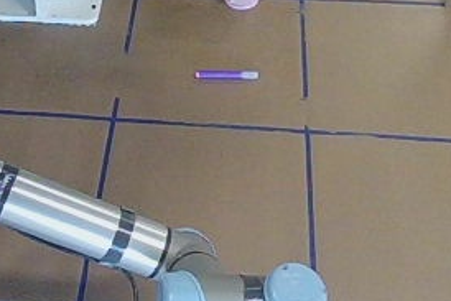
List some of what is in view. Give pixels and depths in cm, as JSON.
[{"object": "purple highlighter pen", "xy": [199, 74], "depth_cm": 131.8}]
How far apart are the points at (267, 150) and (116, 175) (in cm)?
30.3
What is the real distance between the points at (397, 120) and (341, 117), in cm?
11.5
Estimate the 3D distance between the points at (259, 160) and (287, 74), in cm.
23.5
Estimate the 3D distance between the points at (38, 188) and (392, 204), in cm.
68.1
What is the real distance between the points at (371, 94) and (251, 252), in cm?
45.8
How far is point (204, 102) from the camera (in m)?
1.277
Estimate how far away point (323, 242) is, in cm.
109.4
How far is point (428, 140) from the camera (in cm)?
122.6
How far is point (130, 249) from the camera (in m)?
0.798
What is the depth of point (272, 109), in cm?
126.8
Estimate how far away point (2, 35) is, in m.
1.393
